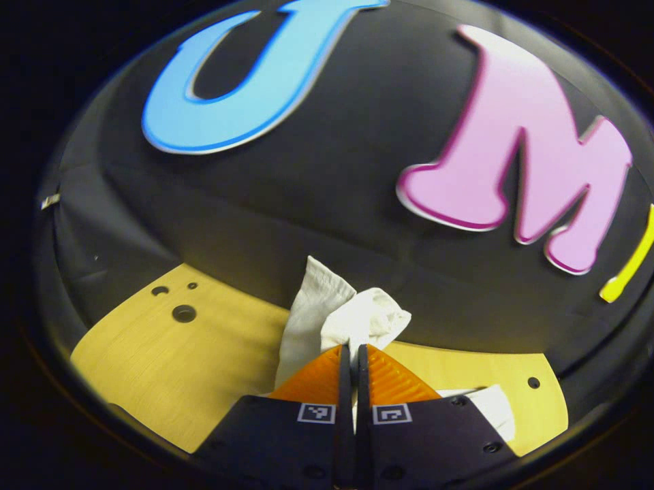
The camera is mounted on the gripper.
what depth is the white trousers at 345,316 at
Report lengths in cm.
15.7 centimeters.

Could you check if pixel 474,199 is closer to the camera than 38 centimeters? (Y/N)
Y.

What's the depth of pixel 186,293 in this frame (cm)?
41.5 centimeters.

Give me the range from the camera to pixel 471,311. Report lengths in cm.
26.0 centimeters.

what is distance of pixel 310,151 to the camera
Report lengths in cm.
19.3 centimeters.

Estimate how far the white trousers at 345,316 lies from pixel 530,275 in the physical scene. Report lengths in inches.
10.1 inches.

